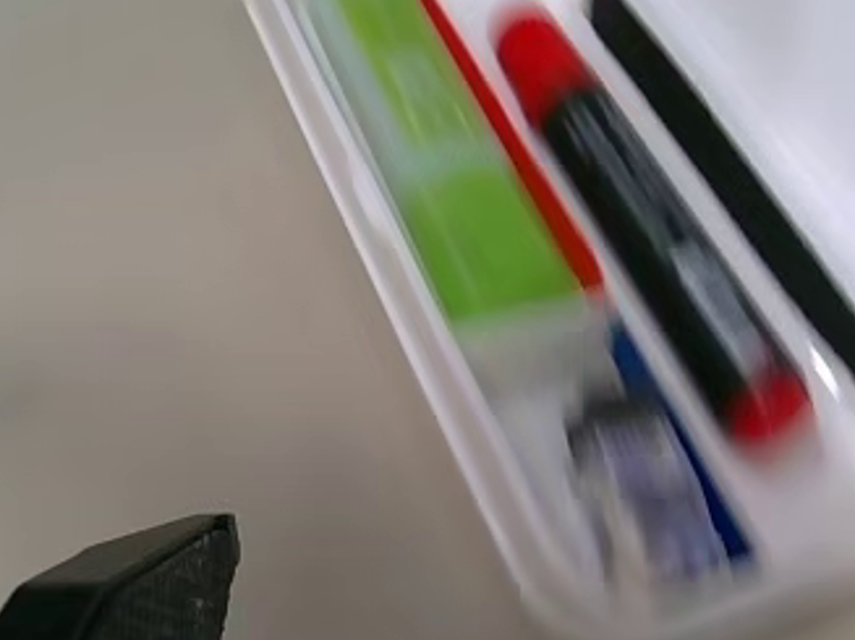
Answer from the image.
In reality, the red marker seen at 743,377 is 2 centimeters wide.
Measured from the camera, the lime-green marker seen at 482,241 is 21 centimeters away.
